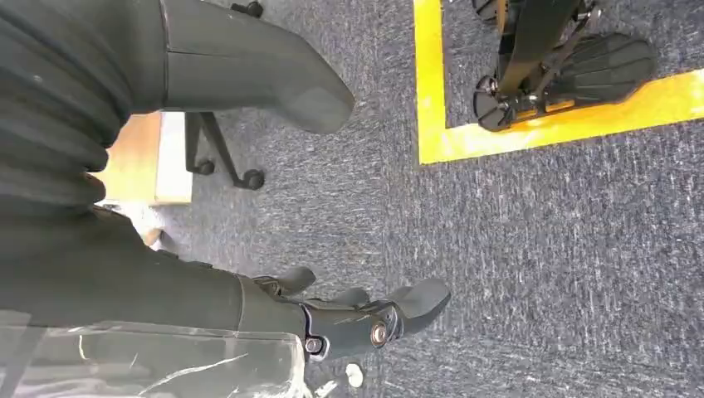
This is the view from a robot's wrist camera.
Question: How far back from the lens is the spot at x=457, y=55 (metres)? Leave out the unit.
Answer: 0.679

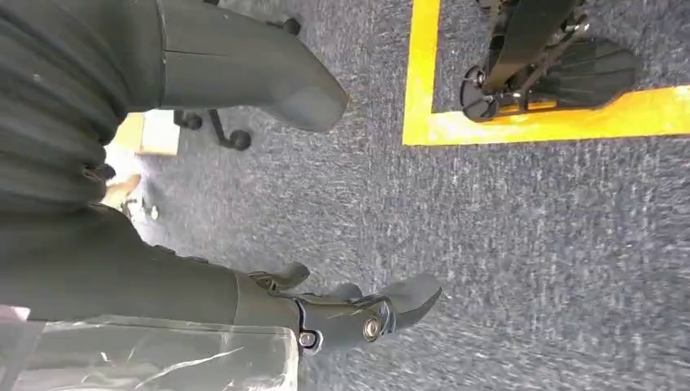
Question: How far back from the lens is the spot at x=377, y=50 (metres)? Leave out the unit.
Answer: 0.785

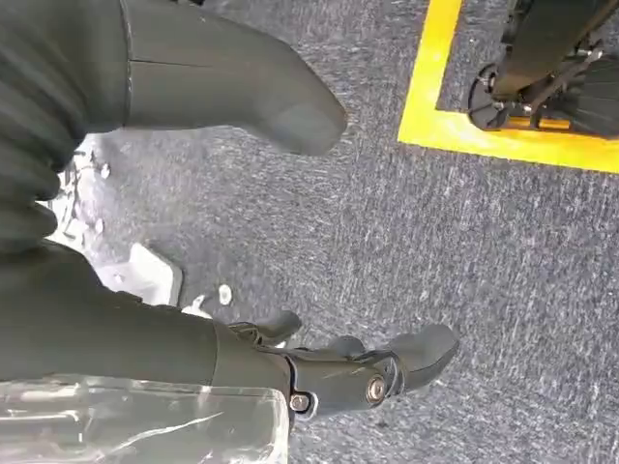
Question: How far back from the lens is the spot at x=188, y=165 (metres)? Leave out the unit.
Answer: 1.244

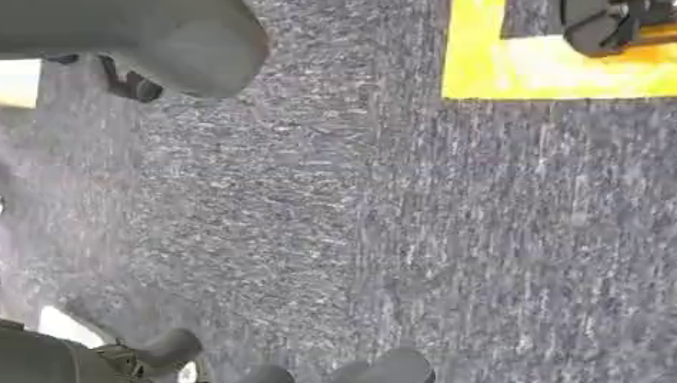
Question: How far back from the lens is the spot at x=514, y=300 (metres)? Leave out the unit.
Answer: 0.636

